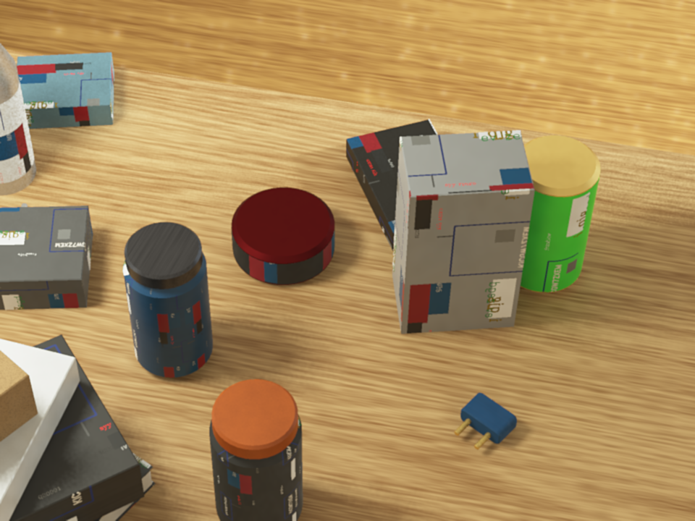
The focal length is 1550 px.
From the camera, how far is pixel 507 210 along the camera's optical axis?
3.732 feet

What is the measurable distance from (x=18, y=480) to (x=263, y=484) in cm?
16.2

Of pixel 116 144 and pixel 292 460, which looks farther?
pixel 116 144

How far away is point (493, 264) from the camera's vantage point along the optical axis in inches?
46.52

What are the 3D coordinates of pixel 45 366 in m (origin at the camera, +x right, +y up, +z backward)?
(-0.206, -0.072, -1.059)

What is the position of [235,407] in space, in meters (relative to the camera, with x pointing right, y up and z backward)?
(-0.075, -0.099, -1.042)

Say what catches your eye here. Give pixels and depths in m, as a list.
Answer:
- can [559, 211]: 1.189 m
- jar [168, 299]: 1.126 m

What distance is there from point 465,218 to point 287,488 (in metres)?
0.238

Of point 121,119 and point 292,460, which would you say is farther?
point 121,119

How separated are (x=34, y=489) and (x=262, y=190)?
36.5 centimetres

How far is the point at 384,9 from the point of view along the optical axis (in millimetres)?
2759

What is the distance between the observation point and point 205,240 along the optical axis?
1.299 metres

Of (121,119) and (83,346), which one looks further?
(121,119)

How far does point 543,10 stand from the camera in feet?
9.070

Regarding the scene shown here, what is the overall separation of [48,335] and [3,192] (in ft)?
0.534

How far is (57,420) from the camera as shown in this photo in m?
1.058

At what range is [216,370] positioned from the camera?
1.210 meters

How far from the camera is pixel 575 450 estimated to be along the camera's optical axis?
3.822ft
